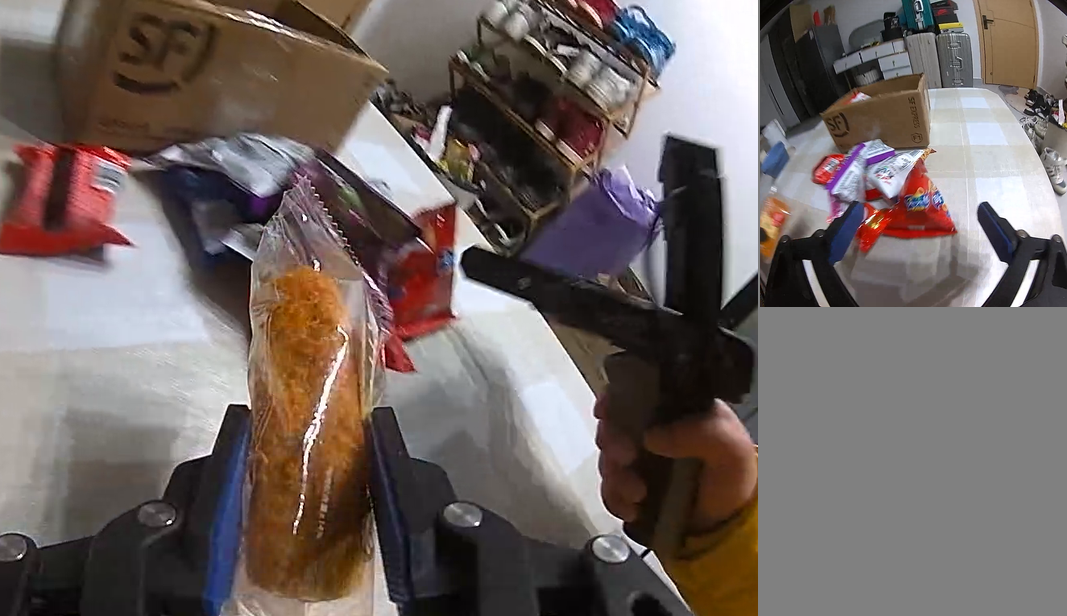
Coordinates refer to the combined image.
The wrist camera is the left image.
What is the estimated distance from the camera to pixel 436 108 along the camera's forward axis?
2.152 m

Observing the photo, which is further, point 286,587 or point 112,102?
point 112,102

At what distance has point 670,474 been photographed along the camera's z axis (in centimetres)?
22.3

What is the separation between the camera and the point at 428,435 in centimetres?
26.0

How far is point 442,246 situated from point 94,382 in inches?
8.51

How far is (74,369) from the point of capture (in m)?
0.154

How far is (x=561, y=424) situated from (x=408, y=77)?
2557mm

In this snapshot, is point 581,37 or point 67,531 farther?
point 581,37

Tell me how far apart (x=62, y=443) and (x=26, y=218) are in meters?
0.101

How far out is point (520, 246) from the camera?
1.980 metres

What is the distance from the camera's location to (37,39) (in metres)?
0.281

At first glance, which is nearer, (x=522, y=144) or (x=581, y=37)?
(x=581, y=37)

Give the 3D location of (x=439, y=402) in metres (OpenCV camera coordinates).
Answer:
(0.036, 0.055, 0.285)

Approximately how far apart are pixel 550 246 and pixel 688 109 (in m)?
0.909

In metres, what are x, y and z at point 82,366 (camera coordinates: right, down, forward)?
(-0.107, 0.023, 0.157)

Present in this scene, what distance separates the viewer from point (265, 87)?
28.3cm

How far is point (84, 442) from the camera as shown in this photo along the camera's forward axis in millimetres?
141
